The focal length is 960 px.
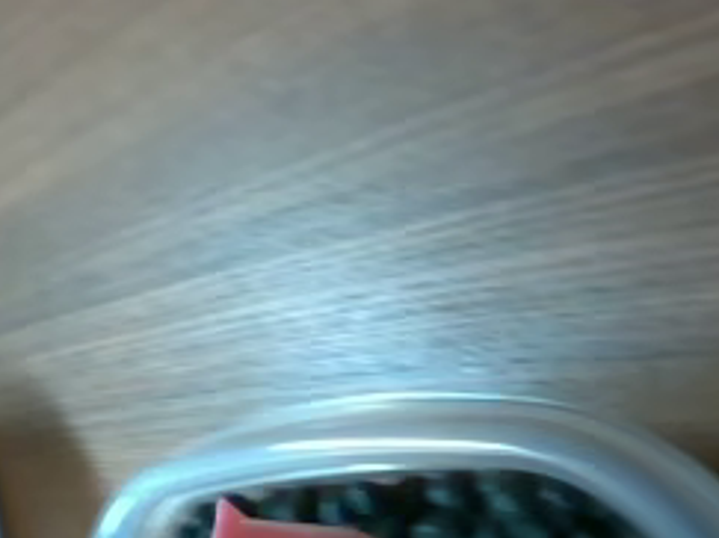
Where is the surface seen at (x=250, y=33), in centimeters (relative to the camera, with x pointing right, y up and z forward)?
(-3.4, 7.2, 29.8)

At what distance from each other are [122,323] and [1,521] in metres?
0.127

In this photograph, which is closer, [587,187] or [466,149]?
[587,187]

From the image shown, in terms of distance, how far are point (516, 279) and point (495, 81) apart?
4.8 cm

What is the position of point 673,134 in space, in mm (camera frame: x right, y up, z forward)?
(63, 27, 213)

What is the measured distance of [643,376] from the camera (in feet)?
0.704

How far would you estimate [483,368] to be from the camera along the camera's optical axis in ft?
0.788

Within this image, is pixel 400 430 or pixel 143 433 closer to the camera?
pixel 400 430

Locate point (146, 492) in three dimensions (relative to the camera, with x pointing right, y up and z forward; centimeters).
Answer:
(-4.9, -5.1, 21.2)

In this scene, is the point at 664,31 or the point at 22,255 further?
the point at 22,255

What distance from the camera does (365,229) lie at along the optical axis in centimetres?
26.5

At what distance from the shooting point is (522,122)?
0.773 ft

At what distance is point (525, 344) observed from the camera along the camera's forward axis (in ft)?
0.763

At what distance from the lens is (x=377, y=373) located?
0.858 ft

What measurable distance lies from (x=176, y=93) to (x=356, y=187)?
0.287ft

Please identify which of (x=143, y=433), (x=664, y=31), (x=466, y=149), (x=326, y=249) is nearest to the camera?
(x=664, y=31)

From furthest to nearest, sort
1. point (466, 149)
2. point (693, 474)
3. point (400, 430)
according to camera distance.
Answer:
1. point (466, 149)
2. point (400, 430)
3. point (693, 474)

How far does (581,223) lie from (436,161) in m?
0.043

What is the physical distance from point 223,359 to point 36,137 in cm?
14.4

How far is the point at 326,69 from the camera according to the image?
276 millimetres

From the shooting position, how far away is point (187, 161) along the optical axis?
316 mm

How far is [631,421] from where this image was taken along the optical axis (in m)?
0.215
